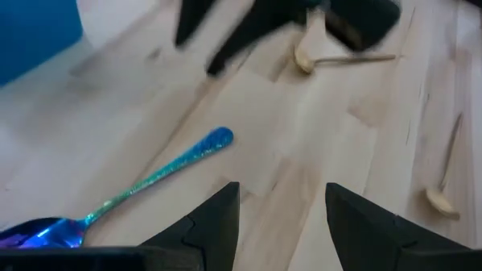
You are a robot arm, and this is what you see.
Query: If they were matching objects, which would take up fewer pixels in this wrist-camera shot, the gold spoon @ (435, 196) or the iridescent purple spoon @ (45, 232)?
Result: The gold spoon
Query: If the aim is to nudge the gold spoon @ (435, 196) so it ends up nearer the iridescent purple spoon @ (45, 232), should the gripper contact the gold spoon @ (435, 196) on its left or right side from the camera's perspective?
Result: Right
Query: Considering only the iridescent purple spoon @ (45, 232) and the gold spoon @ (435, 196), is the gold spoon @ (435, 196) in the background or the foreground?
Result: The background
Query: Going left to right through the image, is the gold spoon @ (435, 196) the first of the iridescent purple spoon @ (45, 232) and the gold spoon @ (435, 196) you would count?
Result: No
